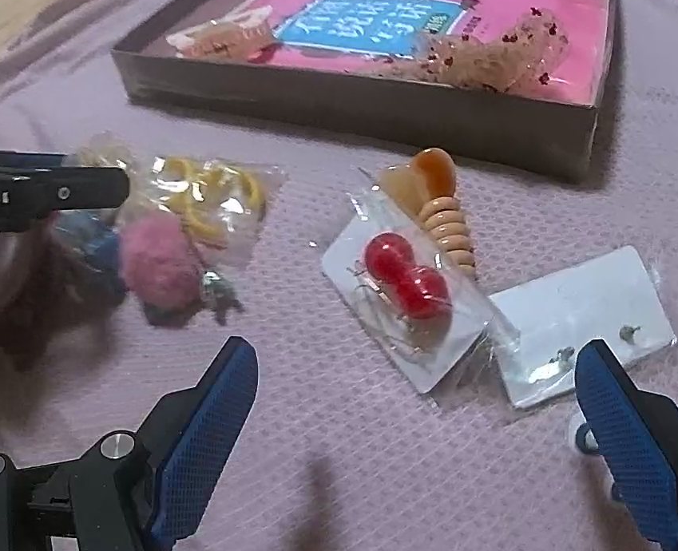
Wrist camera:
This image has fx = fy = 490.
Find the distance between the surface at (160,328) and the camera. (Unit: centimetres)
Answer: around 19.7 cm
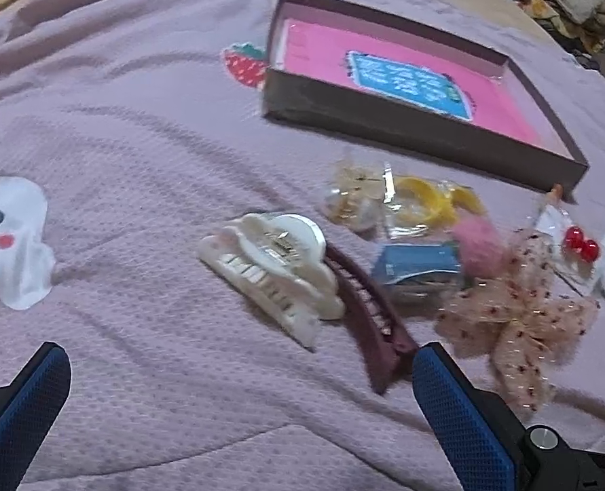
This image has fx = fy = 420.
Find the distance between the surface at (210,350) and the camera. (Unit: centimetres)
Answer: around 18.3 cm
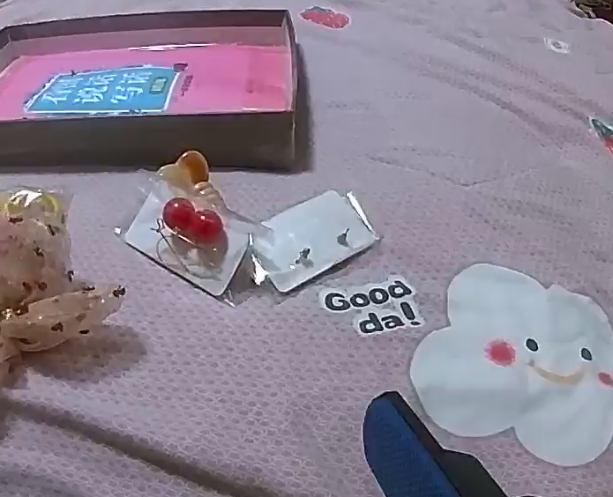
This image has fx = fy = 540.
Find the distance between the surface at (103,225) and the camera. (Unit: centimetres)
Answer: around 29.7 cm
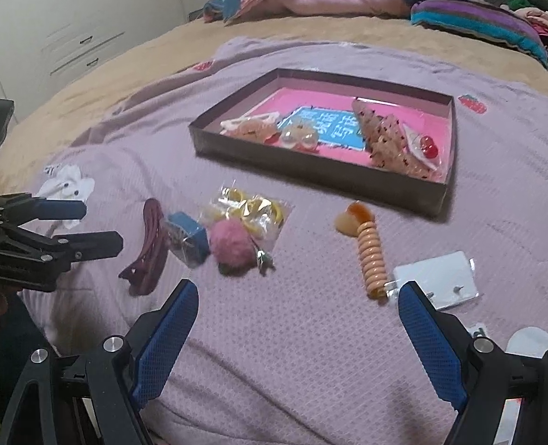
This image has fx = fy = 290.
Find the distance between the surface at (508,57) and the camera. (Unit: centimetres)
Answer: around 62.9 cm
